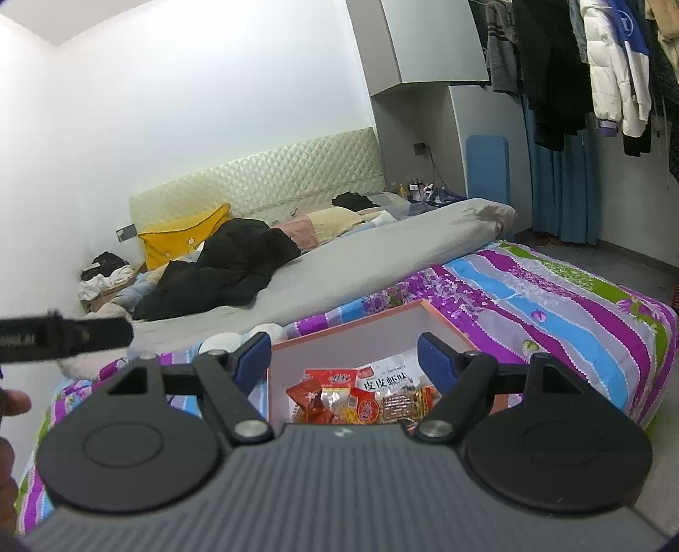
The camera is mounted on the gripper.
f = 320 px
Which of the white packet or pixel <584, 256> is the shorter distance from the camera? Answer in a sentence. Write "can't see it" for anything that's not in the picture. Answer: In this photo, of the white packet and pixel <584, 256>, the one closer to the camera is the white packet.
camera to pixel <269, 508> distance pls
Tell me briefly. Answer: Pixel <269, 508> sits 0.04 m from the camera.
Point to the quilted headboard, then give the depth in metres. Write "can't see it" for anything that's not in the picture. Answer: <262, 178>, 2.03 m
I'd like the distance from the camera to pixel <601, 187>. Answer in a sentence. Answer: Relative to the camera, pixel <601, 187> sits at a depth of 1.73 m.
